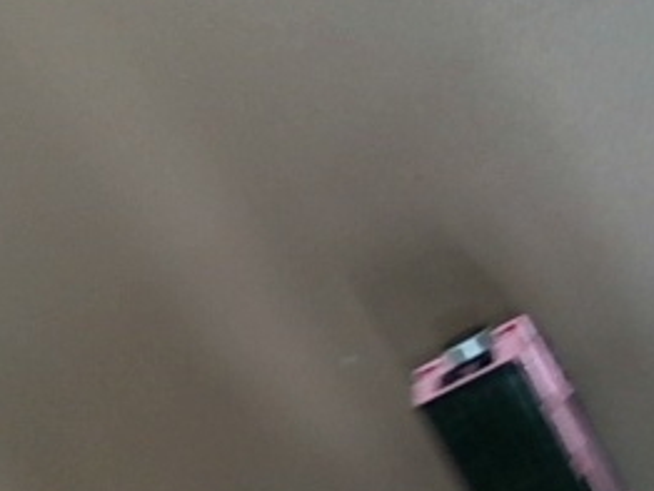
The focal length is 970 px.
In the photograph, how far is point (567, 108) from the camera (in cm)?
37.1

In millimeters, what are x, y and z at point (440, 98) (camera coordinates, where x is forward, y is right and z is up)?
(382, 45, 57)

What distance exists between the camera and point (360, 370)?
15.93 inches

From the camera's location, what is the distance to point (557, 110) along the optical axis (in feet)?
1.221

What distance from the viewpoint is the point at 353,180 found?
395 millimetres

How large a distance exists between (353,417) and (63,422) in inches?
5.27

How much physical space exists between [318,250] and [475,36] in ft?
0.347

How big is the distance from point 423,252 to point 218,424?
119 mm

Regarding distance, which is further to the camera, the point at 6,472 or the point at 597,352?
the point at 6,472

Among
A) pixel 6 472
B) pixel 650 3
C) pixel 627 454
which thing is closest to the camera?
pixel 650 3

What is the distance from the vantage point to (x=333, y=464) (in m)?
0.413

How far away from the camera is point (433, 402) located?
1.159 feet

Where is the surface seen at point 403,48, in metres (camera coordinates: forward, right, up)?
(0.383, 0.030, 0.076)

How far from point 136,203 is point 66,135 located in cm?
4.1

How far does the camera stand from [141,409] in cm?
43.1

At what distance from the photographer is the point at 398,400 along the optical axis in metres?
0.403

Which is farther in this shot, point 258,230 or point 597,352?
point 258,230

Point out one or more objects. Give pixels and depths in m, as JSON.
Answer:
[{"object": "jeep", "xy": [532, 474], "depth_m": 0.350}]
